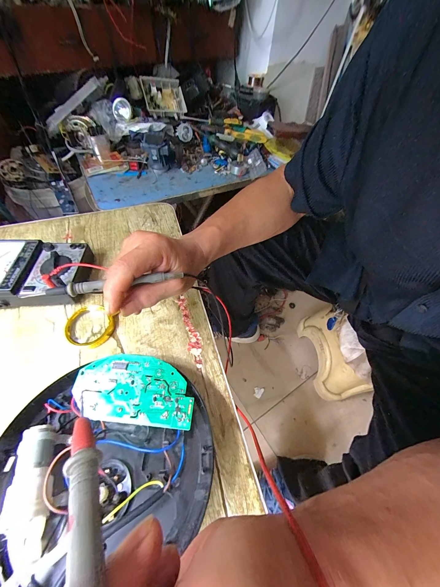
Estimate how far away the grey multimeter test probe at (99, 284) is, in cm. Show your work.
Edge pixels: (44, 293), (183, 276)
Actual size ≈ 14.0 cm
Size in pixels = √((183 - 44)² + (293 - 276)²) = 140 px
Focal length ≈ 230 px
Distance from the camera = focal length × actual size / size in pixels = 230 × 14.0 / 140 = 23.0 cm
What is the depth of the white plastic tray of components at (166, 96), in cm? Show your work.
Edge pixels: (139, 76), (186, 112)
Actual size ≈ 18.4 cm
Size in pixels = √((186 - 139)² + (112 - 76)²) = 59 px
Distance from the camera = focal length × actual size / size in pixels = 230 × 18.4 / 59 = 71.7 cm
